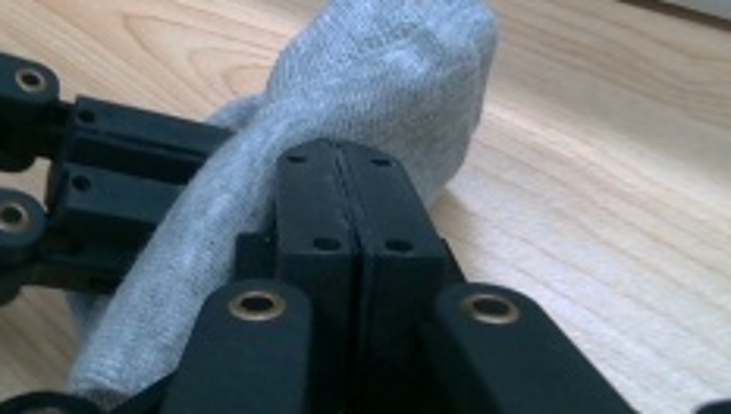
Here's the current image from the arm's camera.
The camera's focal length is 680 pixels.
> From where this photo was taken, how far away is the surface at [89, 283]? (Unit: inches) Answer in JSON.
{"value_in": 4}
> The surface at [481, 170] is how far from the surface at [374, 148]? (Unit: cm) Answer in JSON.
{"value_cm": 6}
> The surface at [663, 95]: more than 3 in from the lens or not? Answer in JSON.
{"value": true}
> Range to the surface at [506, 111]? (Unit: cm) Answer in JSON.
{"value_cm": 16}
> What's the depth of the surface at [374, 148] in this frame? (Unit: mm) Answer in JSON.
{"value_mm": 97}
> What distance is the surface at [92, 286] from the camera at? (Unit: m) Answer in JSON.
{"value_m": 0.10}
